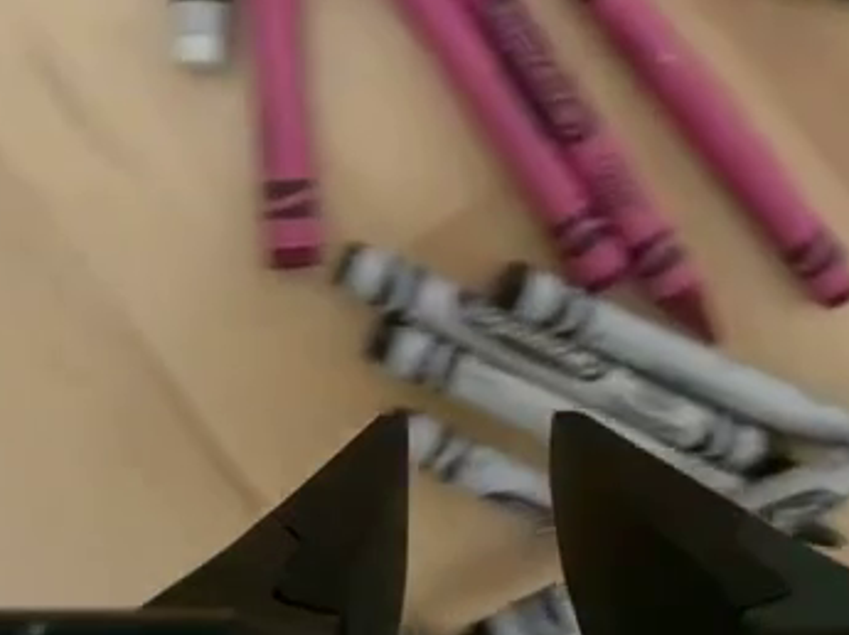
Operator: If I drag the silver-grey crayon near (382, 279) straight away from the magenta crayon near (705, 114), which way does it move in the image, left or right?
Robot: Left
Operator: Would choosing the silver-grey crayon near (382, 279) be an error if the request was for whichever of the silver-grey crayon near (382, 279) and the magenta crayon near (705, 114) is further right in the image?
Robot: Yes
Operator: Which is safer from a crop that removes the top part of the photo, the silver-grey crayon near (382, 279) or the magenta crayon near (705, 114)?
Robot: The silver-grey crayon
